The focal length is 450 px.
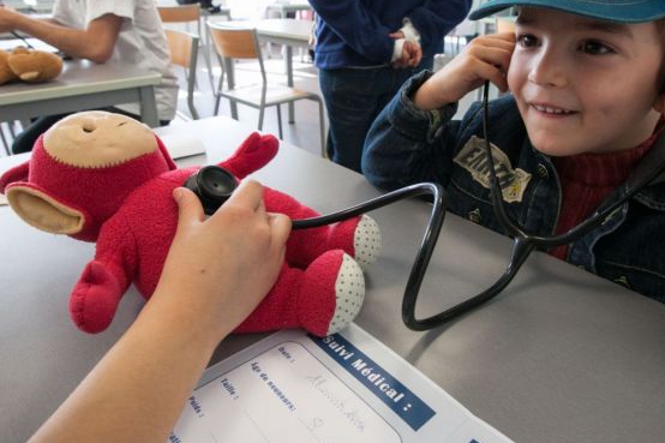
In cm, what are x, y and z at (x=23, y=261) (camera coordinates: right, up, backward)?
(-38, -5, -61)

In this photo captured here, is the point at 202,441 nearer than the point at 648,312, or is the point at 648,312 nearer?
the point at 202,441

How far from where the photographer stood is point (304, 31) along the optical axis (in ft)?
8.17

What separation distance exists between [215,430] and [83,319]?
0.43 ft

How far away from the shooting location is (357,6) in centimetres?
120

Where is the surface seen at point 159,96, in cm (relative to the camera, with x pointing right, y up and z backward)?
(-65, 48, -173)

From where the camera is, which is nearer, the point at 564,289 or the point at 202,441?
the point at 202,441

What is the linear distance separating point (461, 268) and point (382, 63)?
92cm

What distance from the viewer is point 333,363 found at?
1.39 ft

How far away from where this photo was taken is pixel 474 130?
76 centimetres

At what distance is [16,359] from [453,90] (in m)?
0.62

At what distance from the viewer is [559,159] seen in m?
0.65

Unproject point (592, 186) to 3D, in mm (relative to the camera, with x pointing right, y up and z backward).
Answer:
(386, 52, -636)

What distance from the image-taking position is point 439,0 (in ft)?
4.35

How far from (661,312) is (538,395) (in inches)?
8.4

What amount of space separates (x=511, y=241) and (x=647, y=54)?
0.93ft

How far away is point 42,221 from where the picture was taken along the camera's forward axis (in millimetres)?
449

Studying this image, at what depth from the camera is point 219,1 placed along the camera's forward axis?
555 centimetres

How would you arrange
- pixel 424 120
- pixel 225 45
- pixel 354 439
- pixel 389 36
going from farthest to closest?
pixel 225 45
pixel 389 36
pixel 424 120
pixel 354 439

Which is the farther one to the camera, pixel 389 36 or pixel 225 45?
pixel 225 45

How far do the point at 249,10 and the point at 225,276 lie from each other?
5992 millimetres

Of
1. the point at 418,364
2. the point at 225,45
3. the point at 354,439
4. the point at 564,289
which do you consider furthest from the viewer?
the point at 225,45

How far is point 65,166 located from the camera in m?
0.44
